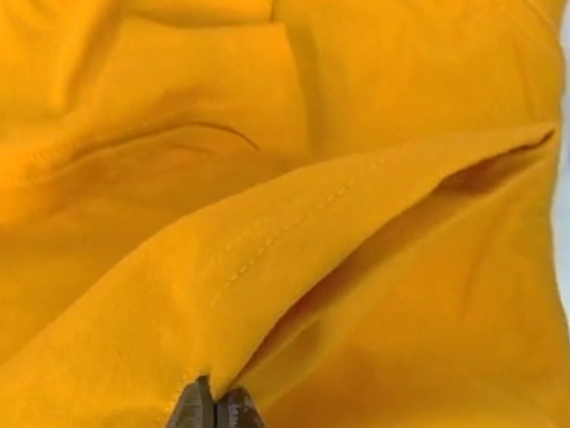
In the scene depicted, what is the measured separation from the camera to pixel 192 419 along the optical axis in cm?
11.9

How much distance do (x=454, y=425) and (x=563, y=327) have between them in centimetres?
4.9

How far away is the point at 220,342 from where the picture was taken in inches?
6.47

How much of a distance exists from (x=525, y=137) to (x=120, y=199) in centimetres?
12.8

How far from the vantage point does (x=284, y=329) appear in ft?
0.548

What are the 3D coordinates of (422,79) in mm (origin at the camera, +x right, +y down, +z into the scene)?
(44, -43, 249)

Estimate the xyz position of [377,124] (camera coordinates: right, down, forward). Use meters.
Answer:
(0.030, -0.029, 0.249)

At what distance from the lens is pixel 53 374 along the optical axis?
7.52 inches

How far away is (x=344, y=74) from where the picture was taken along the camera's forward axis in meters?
0.251

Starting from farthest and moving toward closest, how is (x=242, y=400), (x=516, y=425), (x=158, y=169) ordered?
1. (x=158, y=169)
2. (x=516, y=425)
3. (x=242, y=400)

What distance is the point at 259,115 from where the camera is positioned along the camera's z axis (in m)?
0.243

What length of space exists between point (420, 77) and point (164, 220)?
96 mm

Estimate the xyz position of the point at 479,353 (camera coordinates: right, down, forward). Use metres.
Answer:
(0.061, 0.044, 0.231)

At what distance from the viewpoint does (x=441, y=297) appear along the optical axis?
0.230 metres

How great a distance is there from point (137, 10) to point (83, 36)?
0.020 metres

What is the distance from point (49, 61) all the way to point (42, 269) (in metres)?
0.070

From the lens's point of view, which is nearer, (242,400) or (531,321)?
(242,400)

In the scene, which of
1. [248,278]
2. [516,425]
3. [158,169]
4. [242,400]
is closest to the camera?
[242,400]

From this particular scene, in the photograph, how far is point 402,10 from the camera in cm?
25.2

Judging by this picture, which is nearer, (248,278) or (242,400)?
(242,400)

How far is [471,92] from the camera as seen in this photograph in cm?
24.9

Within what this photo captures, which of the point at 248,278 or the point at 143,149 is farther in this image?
the point at 143,149

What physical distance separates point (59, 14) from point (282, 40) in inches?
2.95
